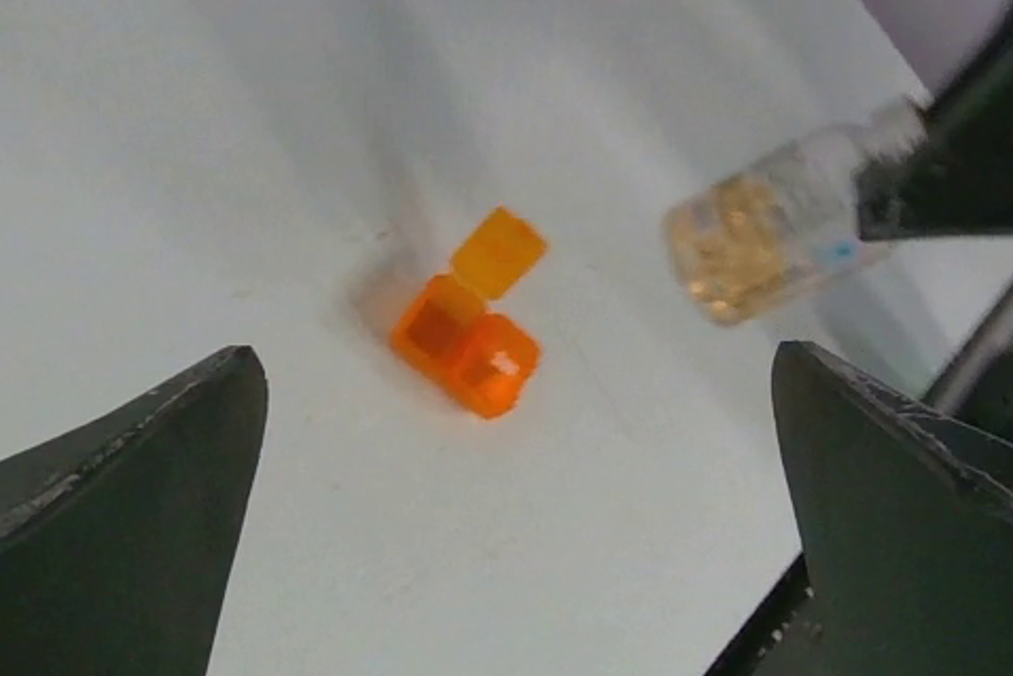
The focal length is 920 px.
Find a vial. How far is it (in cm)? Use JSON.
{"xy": [759, 236], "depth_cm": 31.7}
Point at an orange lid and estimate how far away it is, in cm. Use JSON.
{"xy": [496, 257], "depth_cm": 38.2}
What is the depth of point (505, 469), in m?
0.39
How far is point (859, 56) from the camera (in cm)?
67.7
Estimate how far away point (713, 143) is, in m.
0.55
